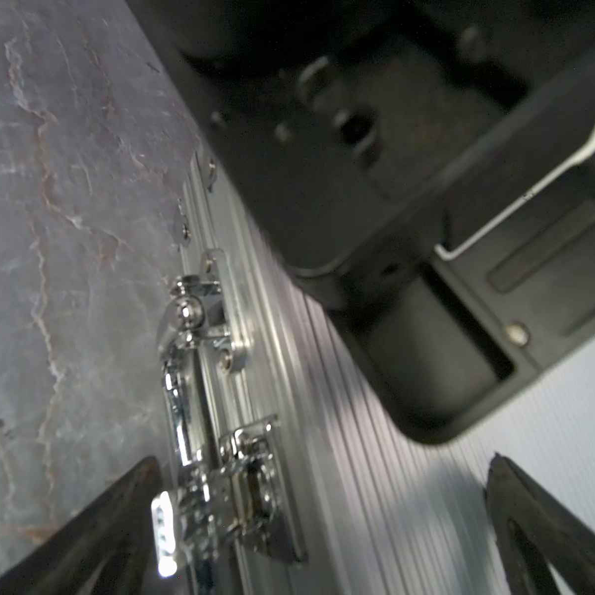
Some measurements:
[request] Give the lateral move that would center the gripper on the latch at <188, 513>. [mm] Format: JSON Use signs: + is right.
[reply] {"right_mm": -35}
